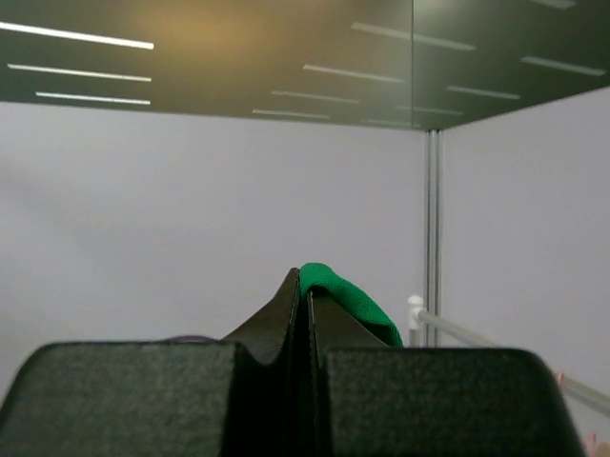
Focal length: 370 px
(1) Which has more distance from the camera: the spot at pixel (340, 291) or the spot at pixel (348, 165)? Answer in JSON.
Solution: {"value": "spot at pixel (348, 165)"}
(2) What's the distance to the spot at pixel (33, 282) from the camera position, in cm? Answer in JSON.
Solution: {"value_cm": 63.3}
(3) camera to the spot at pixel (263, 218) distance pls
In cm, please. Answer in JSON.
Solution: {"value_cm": 77.5}
